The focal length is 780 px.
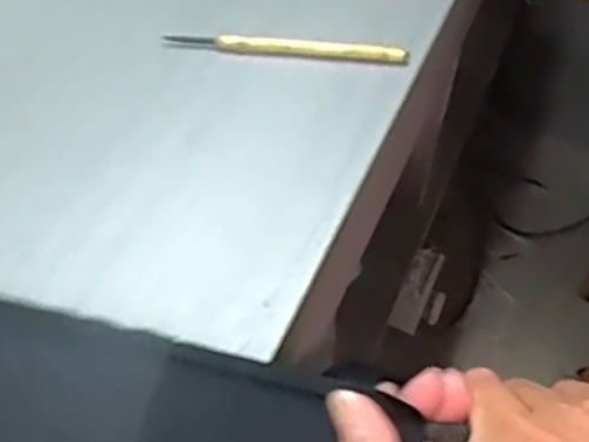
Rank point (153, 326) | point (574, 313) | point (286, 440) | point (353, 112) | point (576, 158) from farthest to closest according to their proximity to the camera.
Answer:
point (576, 158), point (574, 313), point (353, 112), point (153, 326), point (286, 440)

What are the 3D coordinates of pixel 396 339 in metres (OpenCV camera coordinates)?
(0.152, 0.176, 1.146)

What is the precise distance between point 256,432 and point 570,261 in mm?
1054

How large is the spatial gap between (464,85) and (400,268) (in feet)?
0.923

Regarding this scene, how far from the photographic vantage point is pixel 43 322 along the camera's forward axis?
346 mm

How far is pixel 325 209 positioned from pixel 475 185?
886 millimetres

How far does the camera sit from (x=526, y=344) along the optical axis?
1.180 m

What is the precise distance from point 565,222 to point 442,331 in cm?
30.5

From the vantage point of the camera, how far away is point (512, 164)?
4.234 feet

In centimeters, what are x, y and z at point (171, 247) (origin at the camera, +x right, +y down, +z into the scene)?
(-6.2, 1.3, 39.2)

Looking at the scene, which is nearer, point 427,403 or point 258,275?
point 427,403

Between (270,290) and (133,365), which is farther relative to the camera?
(270,290)

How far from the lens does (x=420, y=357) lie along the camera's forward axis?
115.5cm

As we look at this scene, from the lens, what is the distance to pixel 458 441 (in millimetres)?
323

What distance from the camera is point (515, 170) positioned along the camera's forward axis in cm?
129.3

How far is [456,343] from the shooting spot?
118.0 centimetres

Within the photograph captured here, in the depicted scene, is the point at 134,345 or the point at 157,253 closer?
the point at 134,345

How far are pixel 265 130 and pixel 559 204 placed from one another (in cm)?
98.3

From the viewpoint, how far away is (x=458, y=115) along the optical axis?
1.081 metres

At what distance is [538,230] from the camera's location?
1.277 m

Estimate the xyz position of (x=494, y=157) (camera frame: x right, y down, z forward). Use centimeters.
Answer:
(33.0, -10.5, 126.8)

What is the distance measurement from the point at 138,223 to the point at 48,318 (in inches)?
2.94

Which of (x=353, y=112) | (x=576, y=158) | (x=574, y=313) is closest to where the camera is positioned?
(x=353, y=112)
